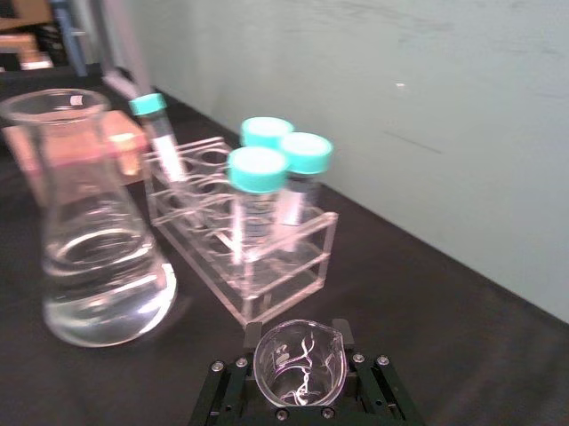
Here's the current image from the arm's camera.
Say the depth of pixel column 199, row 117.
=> 55.9 centimetres.
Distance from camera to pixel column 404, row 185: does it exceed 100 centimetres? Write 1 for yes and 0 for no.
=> 0
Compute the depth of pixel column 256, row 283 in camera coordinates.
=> 23.6 centimetres.
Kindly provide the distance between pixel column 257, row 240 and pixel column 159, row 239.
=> 13.6 centimetres.
